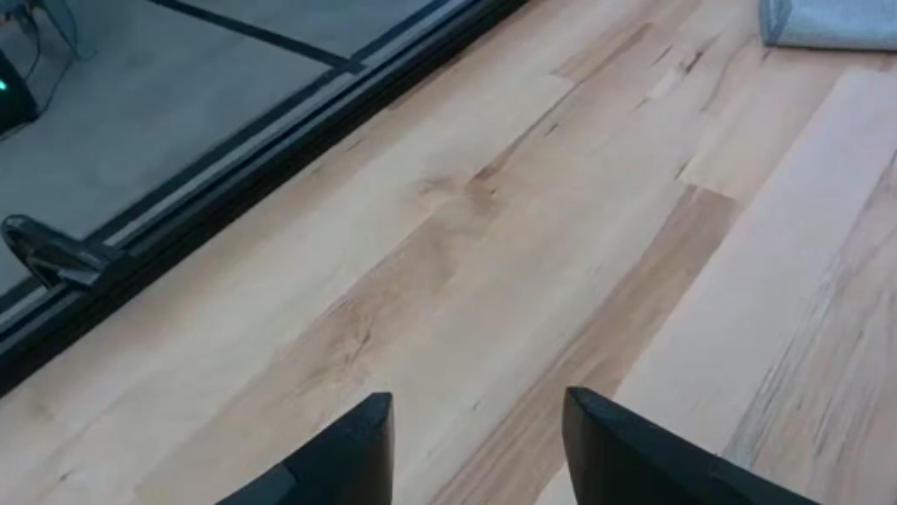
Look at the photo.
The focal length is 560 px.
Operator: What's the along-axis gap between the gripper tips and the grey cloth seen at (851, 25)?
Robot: 0.290 metres
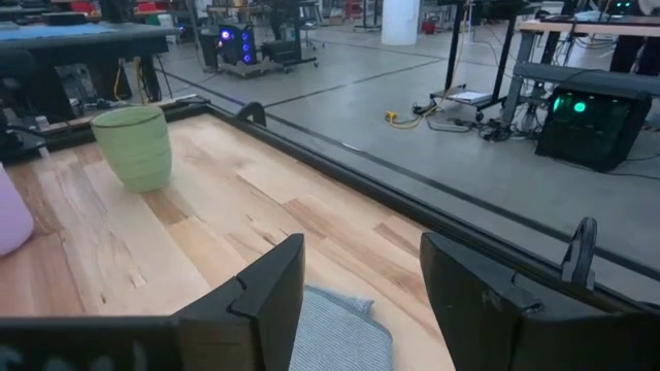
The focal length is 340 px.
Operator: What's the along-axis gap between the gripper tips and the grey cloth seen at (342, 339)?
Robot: 0.102 metres
